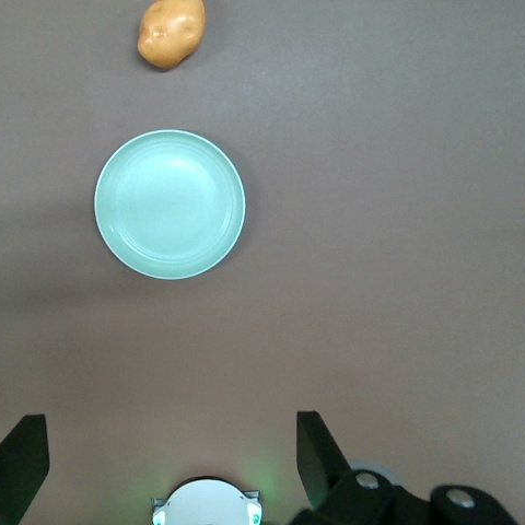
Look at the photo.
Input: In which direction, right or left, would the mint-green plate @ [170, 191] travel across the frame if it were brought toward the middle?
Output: right
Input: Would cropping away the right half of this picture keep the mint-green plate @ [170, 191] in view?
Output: yes
